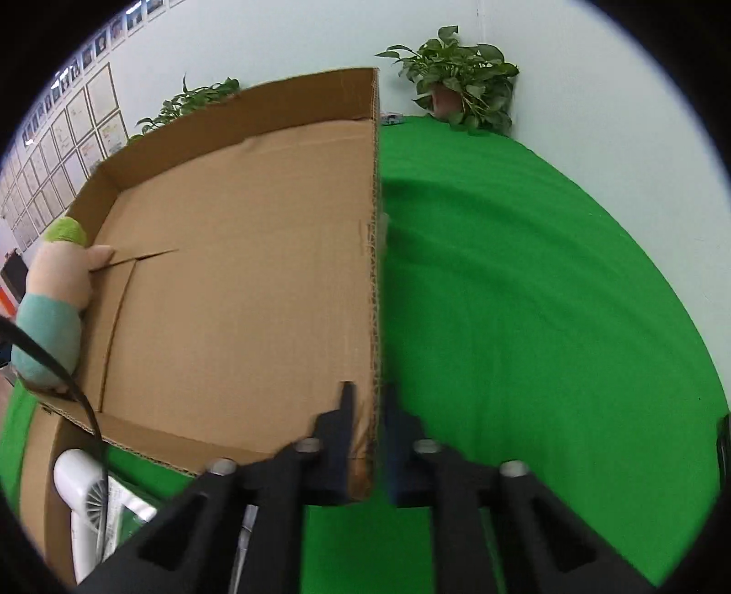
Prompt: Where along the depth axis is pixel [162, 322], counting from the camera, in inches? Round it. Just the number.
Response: 8

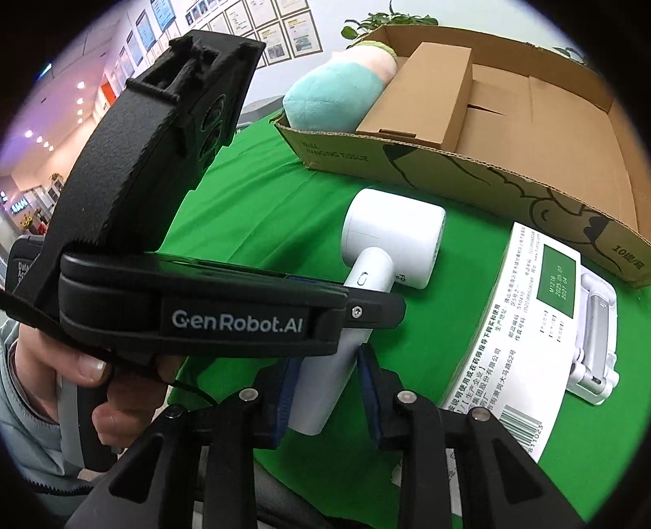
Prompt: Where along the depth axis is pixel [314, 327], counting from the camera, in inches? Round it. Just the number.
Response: 3

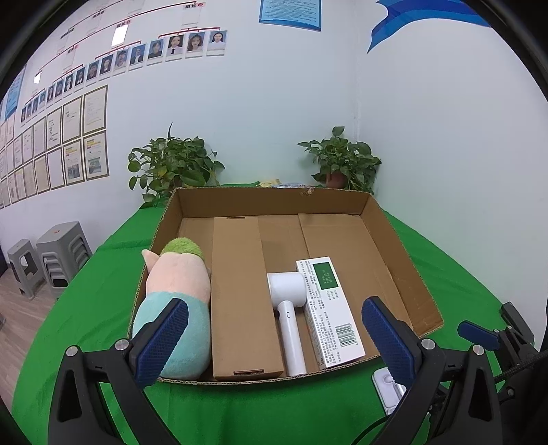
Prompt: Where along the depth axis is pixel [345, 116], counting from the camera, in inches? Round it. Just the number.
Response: 47

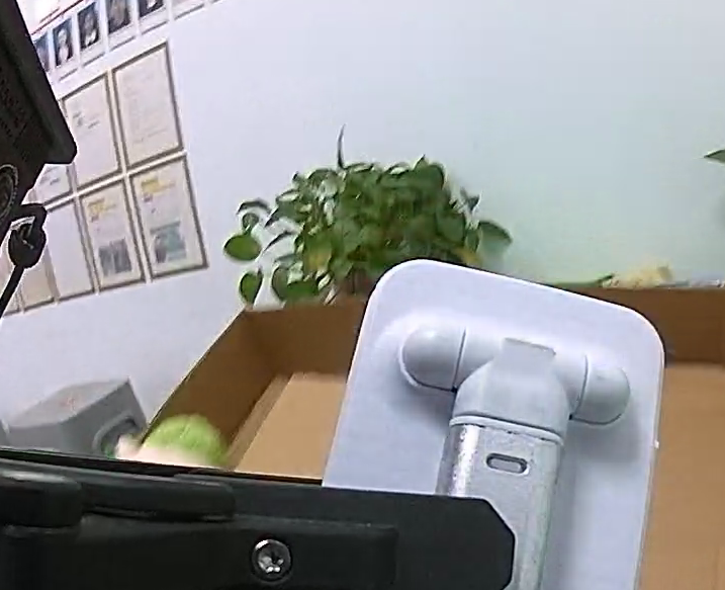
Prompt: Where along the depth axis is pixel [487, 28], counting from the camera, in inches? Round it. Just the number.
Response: 46

